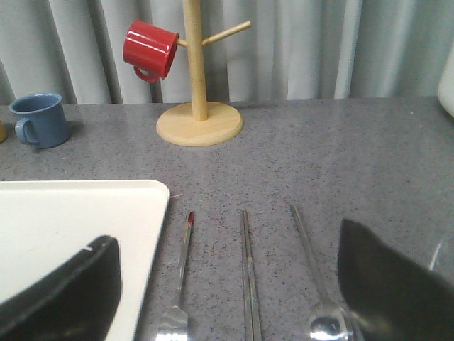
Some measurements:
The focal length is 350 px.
What does the arm have to do, in the gripper's frame, to bring its fingertips to the spoon at <330, 320>? Use a full sentence.
From the current fingertip position, the spoon at <330, 320> is reached by moving 86 mm right, 161 mm down and 138 mm forward.
Across and up/down, how far is the fork at <172, 329> from where the TCP is pointing? Use a full sentence.
The end effector points straight at the fork at <172, 329> after shifting 48 mm left and 167 mm down.
how far in front of the tool tip is the fork at <172, 329>, along the approach
Use a full sentence.
Measured along the approach axis, the fingertips are short of the fork at <172, 329> by 132 mm.
The tray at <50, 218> sits on which side of the fingers, left or right? Use a full sentence.
To grasp the tray, the jaws have to slide left.
Robot self-check: advance 100 mm in gripper direction; still short of the tray?
Yes.
